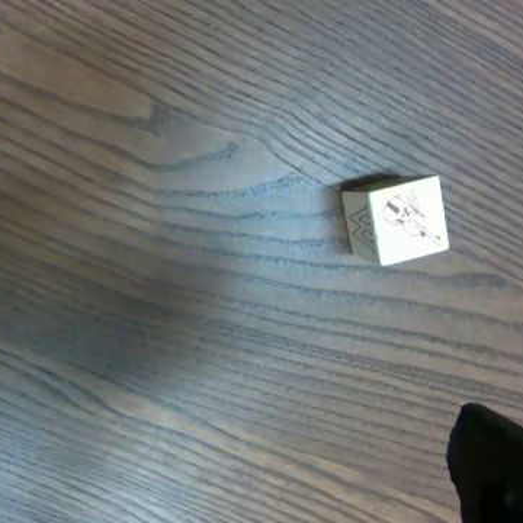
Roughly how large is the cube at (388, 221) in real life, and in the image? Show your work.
True size ≈ 3.8 cm
Edge pixels: (349, 229), (443, 212)
Size in the image = sqrt((443 - 349)^2 + (229 - 212)^2) = 96 px
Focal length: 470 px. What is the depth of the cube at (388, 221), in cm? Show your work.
Depth = focal length * true size / size in the image = 470 * 3.8 / 96 = 18.6 cm
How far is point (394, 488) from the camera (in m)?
0.242
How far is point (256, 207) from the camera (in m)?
0.213
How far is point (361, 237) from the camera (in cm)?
20.4
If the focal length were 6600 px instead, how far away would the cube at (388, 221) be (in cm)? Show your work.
Depth = focal length * true size / size in the image = 6600 * 3.8 / 96 = 261.2 cm
